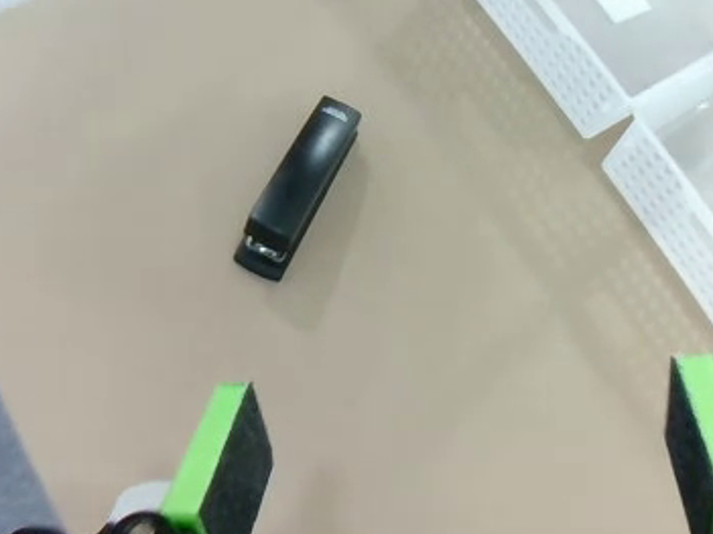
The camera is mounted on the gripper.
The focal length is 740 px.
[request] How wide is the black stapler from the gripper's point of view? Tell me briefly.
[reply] 3.2 centimeters, roughly.
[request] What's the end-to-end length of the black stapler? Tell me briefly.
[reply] 11.6 centimeters.
